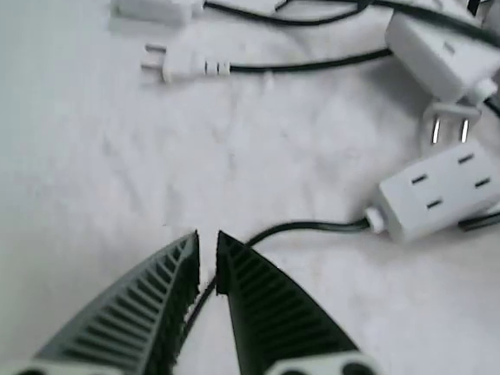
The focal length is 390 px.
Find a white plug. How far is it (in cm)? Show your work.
Position in the image: (450, 185)
Edge pixels: (417, 162), (447, 226)
Size in the image = √((447 − 417)² + (226 − 162)²) = 71 px
Physical size ≈ 3.0 cm
Depth = focal length × physical size ÷ size in the image = 390 × 3.0 ÷ 71 = 16.5 cm
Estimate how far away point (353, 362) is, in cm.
7.5
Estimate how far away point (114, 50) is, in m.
0.25
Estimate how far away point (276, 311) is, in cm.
9.3
